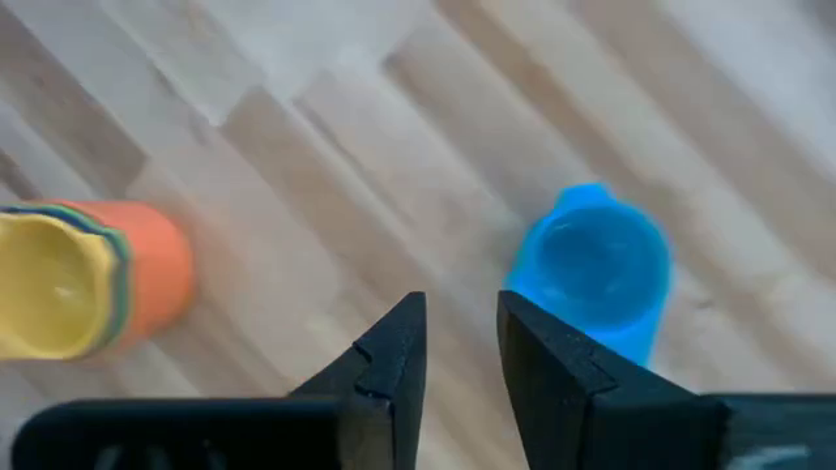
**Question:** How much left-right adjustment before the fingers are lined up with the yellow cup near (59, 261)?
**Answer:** 20.1 centimeters to the left.

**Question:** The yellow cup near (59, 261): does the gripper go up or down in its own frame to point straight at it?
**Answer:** Down.

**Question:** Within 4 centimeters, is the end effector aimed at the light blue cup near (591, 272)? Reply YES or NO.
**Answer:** NO.

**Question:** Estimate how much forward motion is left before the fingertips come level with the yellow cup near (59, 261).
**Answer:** 10.2 centimeters.

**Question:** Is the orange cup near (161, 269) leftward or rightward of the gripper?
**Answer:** Left.

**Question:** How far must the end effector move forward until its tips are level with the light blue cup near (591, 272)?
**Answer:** 8.9 centimeters.

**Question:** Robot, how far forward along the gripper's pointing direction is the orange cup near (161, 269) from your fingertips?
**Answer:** 11.1 centimeters.

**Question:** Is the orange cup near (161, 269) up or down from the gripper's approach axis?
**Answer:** Down.

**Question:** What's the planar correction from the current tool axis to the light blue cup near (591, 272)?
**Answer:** 6.8 centimeters to the right, 3.1 centimeters down.

